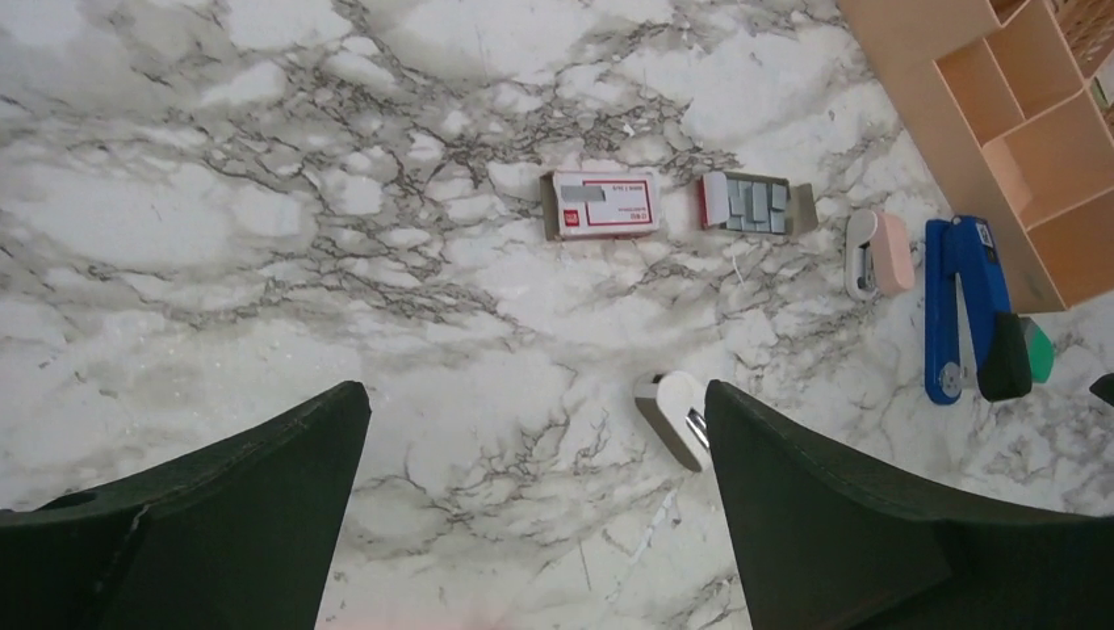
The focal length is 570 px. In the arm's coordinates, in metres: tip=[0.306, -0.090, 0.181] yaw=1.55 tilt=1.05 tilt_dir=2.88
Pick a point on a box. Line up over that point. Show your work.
Box: pixel (597, 204)
Going straight down, the gripper lands at: (423, 394)
Error right in the picture ~ 0.093 m
Error up in the picture ~ 0.111 m
Picture right, in the arm's axes = (cos(yaw), sin(yaw)) = (cos(1.55), sin(1.55)) = (0.021, 1.000)
Picture up, in the arm's axes = (-sin(yaw), cos(yaw)) = (-1.000, 0.021)
Move = error right * picture right + error up * picture up = 0.093 * (0.021, 1.000) + 0.111 * (-1.000, 0.021) = (-0.109, 0.095) m
Goal = tip + move = (0.306, -0.090) + (-0.109, 0.095) = (0.197, 0.005) m
Distance to move = sqrt((-0.109)**2 + 0.095**2) = 0.145 m
Lined up to begin with (within 0.02 m)? 0.145 >= 0.02, so no
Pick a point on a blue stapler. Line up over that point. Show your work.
Blue stapler: pixel (960, 256)
Going straight down, the gripper lands at: (423, 394)
Error right in the picture ~ 0.411 m
Error up in the picture ~ 0.110 m
Picture right, in the arm's axes = (cos(yaw), sin(yaw)) = (cos(1.55), sin(1.55)) = (0.021, 1.000)
Picture up, in the arm's axes = (-sin(yaw), cos(yaw)) = (-1.000, 0.021)
Move = error right * picture right + error up * picture up = 0.411 * (0.021, 1.000) + 0.110 * (-1.000, 0.021) = (-0.101, 0.413) m
Goal = tip + move = (0.306, -0.090) + (-0.101, 0.413) = (0.205, 0.323) m
Distance to move = sqrt((-0.101)**2 + 0.413**2) = 0.425 m
Lined up to begin with (within 0.02 m)? 0.425 >= 0.02, so no
